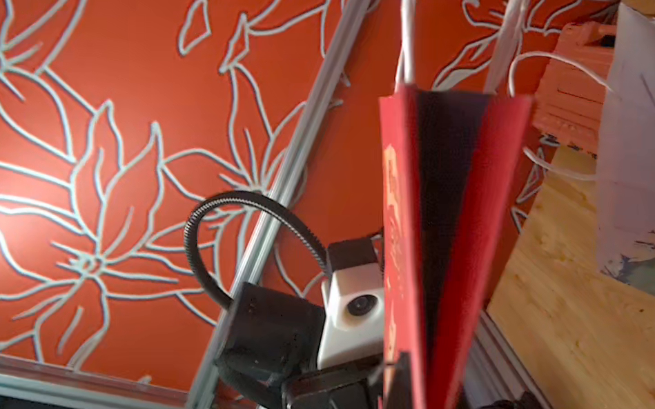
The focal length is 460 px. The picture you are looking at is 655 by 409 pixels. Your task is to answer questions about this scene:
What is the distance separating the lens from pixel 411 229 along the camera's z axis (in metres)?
0.07

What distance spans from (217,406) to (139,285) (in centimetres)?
23.5

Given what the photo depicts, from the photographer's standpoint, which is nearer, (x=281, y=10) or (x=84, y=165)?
(x=281, y=10)

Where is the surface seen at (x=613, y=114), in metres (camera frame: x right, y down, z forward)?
(0.217, -0.062, 0.313)

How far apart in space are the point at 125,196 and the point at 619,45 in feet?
2.31

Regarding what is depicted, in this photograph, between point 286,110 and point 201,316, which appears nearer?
point 286,110

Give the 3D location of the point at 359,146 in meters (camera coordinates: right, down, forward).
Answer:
(0.058, -0.095, 0.791)

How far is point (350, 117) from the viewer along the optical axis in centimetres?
77.3

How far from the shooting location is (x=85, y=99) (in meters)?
0.73

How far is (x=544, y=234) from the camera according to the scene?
751 millimetres

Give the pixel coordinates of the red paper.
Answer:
[442,208]

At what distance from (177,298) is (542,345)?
57.5 centimetres

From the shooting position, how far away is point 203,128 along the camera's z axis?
75.8cm

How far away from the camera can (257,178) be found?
31.14 inches

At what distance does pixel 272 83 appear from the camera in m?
0.74

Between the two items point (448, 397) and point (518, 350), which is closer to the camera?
point (448, 397)

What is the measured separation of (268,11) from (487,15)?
0.37 metres

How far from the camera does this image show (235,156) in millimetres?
776
